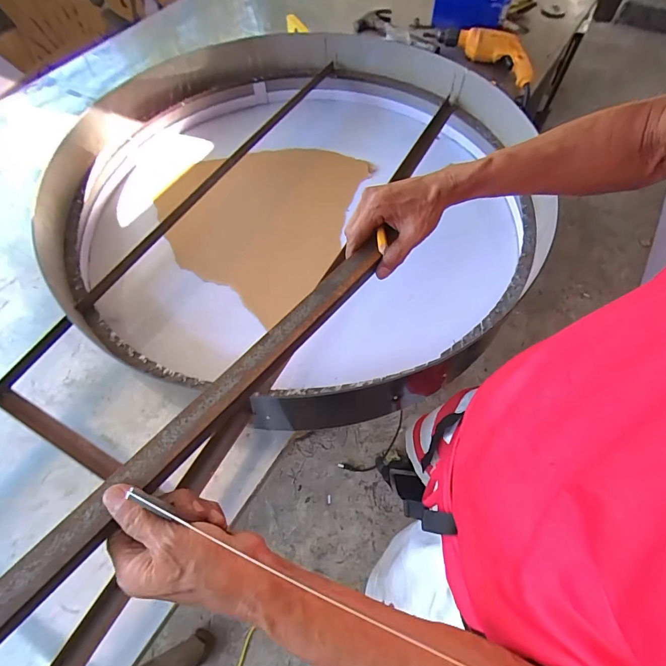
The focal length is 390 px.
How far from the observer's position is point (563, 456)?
0.263m

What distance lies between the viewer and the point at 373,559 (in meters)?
1.172

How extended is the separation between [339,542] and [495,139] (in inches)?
46.28

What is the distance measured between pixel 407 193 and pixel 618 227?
1857mm

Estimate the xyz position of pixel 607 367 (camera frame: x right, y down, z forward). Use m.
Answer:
(0.174, 0.022, 0.245)

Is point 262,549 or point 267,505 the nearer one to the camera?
point 262,549

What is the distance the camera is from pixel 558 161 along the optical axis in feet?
1.316

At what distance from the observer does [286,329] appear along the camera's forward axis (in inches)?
14.90

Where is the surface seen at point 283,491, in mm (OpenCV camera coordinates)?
(-162, 523, 1270)

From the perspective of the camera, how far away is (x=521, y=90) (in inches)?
40.63

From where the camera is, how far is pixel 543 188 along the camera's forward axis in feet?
1.406

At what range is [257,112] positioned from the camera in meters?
1.037

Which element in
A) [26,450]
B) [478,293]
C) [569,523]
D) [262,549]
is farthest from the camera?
[478,293]

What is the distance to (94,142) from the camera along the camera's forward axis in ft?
2.544

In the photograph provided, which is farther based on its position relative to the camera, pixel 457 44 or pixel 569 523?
pixel 457 44

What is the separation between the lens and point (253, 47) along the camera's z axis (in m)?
0.919

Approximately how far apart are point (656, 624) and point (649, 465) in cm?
7.2

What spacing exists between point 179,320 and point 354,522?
0.881m

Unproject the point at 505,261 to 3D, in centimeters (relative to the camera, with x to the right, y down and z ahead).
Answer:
(35.4, -14.7, 79.4)

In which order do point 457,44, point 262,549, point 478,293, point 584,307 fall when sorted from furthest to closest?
point 584,307 → point 457,44 → point 478,293 → point 262,549

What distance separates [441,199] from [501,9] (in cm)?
122.0

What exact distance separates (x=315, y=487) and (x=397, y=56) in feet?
4.113

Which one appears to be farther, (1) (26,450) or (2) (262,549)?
(1) (26,450)
